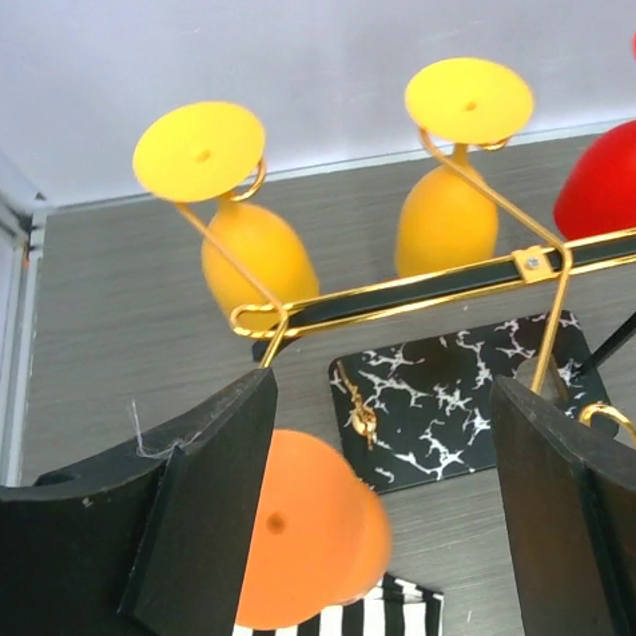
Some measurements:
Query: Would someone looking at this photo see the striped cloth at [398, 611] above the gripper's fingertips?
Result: No.
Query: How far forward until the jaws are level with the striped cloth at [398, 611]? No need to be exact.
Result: About 1 cm along the axis.
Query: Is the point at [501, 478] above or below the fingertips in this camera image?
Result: The point at [501, 478] appears below the fingertips in the camera image.
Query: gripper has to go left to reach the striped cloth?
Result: No
